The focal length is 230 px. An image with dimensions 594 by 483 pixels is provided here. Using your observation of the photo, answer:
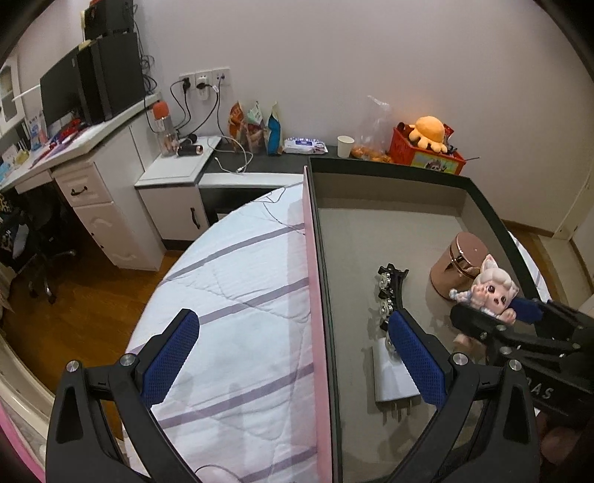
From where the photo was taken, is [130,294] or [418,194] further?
[130,294]

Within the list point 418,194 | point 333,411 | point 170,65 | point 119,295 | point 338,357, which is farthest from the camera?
point 119,295

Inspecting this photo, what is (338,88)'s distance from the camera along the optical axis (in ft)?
2.67

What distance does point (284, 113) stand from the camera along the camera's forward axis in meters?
0.92

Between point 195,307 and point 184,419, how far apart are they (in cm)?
9.6

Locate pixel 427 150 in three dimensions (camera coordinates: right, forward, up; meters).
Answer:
(0.572, 0.785, 0.398)

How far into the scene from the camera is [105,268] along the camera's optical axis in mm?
1007

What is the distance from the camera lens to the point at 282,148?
955mm

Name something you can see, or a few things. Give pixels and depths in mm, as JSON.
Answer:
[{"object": "round table", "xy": [238, 297], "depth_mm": 188}, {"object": "white plug adapter", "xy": [394, 379], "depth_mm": 126}]

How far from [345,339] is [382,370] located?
1.65 inches

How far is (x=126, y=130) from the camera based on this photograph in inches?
25.60

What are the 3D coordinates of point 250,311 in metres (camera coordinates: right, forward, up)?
(-0.034, 0.182, -0.055)

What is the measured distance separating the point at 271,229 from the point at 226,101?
3.105ft

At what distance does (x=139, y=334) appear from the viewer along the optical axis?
0.528 feet

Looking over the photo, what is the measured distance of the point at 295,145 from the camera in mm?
965

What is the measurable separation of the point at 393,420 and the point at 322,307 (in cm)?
11.2

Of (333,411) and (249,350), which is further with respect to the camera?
(249,350)

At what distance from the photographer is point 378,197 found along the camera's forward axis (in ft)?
0.86
